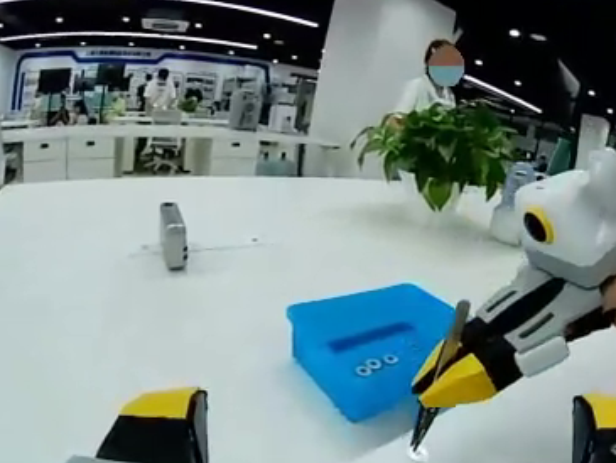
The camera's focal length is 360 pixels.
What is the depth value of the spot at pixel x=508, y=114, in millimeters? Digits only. 4251
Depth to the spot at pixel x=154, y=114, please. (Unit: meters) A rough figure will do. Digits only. 3.95
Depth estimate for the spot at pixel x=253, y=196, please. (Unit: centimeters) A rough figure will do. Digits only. 92
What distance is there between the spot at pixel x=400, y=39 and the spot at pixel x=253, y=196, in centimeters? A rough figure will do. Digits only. 259
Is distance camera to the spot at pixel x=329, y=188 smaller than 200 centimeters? yes
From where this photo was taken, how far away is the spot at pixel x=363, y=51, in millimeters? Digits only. 2858
